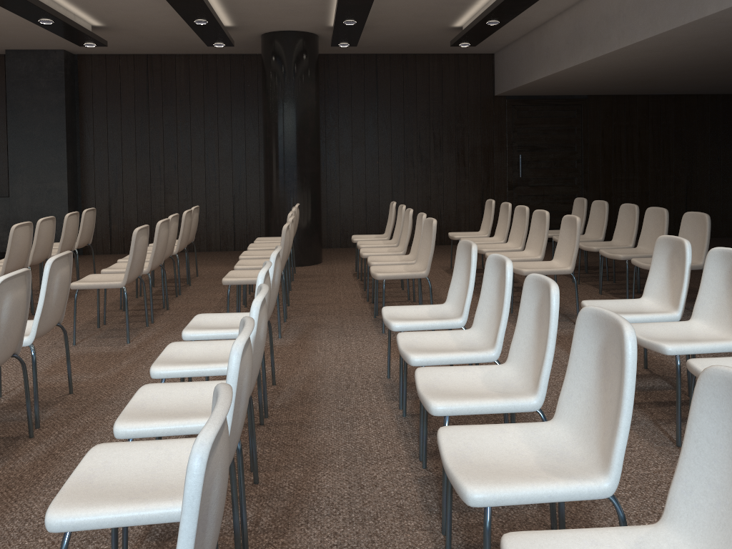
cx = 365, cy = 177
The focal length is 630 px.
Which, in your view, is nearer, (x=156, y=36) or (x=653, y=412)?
(x=653, y=412)

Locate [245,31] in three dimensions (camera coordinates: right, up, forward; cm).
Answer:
(-160, 194, 831)

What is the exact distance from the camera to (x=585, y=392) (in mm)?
2066

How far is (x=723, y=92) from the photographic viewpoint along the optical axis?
10.5m

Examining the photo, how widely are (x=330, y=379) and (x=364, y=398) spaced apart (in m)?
0.40

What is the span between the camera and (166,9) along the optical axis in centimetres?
711

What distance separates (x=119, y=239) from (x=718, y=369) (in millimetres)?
9698

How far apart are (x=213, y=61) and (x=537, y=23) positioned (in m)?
5.01

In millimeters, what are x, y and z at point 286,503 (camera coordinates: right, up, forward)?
(-324, -1324, 2545)

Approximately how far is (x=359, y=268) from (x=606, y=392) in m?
6.33

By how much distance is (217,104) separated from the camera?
999 centimetres

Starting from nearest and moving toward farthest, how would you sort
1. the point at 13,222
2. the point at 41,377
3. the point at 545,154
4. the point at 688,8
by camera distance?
the point at 41,377 → the point at 688,8 → the point at 13,222 → the point at 545,154

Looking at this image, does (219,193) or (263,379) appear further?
(219,193)

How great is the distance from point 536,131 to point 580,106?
0.85 meters

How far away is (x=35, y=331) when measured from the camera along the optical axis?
3.35 meters

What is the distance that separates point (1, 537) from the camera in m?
2.34

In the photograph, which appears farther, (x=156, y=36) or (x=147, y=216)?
(x=147, y=216)

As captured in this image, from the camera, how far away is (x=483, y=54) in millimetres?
10336

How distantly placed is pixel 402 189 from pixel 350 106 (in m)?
1.60

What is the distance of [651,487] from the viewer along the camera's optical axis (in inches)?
103

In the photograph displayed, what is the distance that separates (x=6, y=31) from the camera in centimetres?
812

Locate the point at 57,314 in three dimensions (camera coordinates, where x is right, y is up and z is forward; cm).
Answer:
(-174, -78, 354)

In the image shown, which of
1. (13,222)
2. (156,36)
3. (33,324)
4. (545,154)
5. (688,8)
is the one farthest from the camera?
(545,154)
